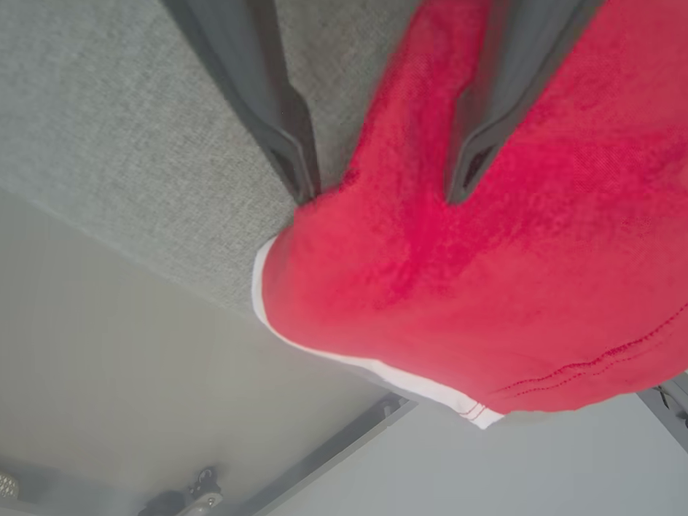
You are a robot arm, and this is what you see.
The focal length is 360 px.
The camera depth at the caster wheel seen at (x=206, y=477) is 90.8 cm.
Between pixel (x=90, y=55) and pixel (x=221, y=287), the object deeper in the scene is pixel (x=221, y=287).
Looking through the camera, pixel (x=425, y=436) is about 62.3 cm away.
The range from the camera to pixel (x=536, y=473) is 47.3 cm.
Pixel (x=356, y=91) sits 10.7 cm from the camera.
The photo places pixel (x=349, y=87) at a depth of 10.6 cm.
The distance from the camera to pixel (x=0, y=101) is 10.3 cm.
